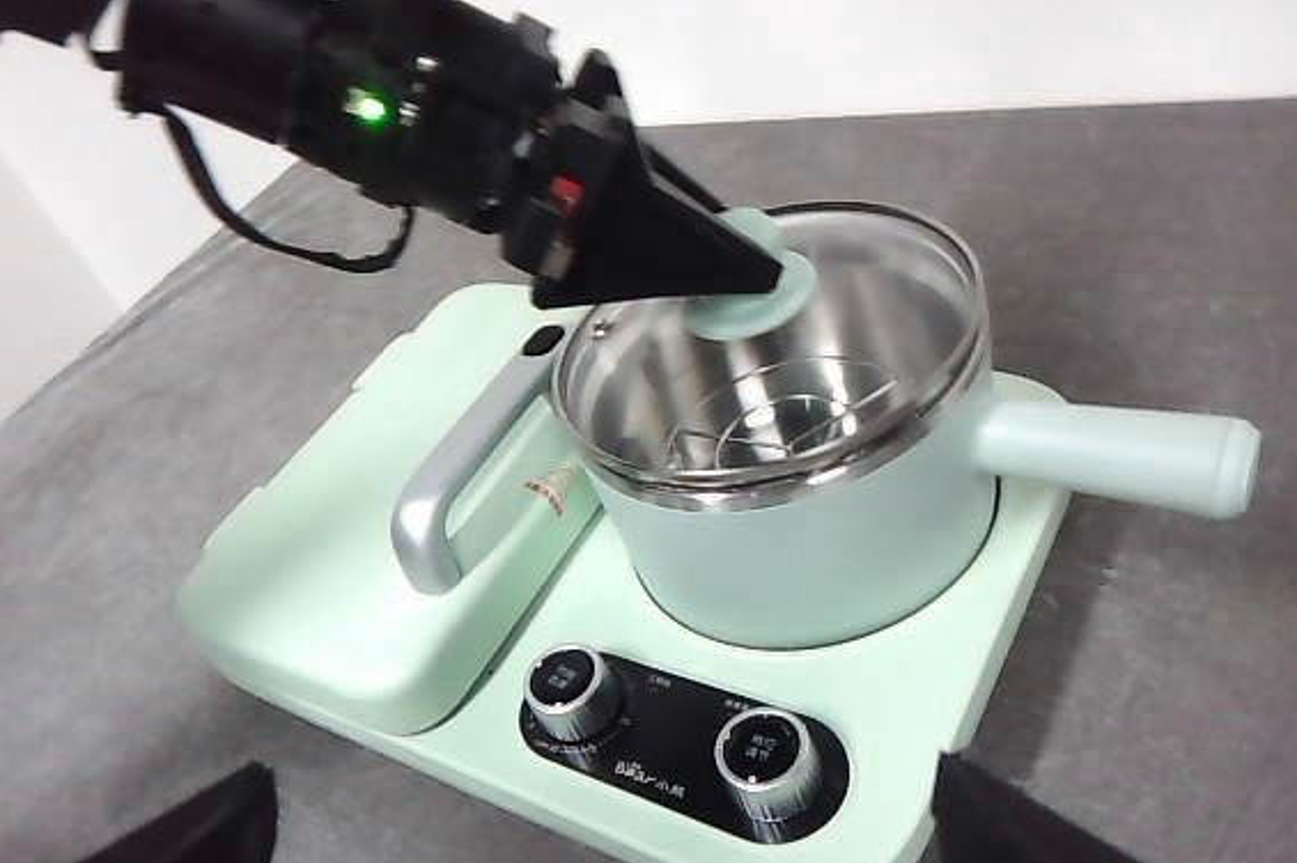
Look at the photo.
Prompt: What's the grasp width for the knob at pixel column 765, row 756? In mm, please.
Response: 31 mm.

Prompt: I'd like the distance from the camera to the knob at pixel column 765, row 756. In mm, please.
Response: 346 mm.

